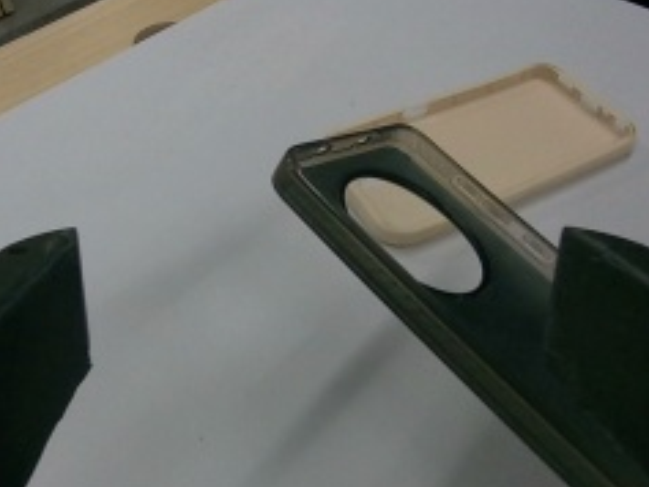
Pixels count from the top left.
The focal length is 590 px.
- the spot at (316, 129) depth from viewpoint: 35 centimetres
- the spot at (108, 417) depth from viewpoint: 23 centimetres
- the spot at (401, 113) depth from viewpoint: 34 centimetres
